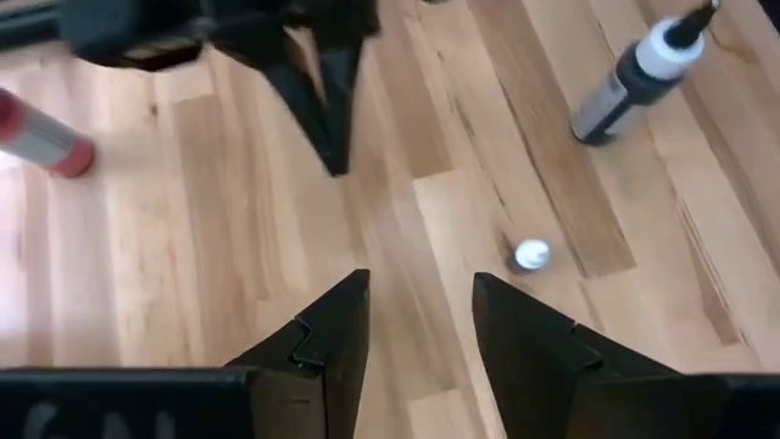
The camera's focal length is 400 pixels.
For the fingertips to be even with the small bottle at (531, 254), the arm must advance 4.4 in.
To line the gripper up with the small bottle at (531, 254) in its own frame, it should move 2.7 in to the right and 1.5 in down.
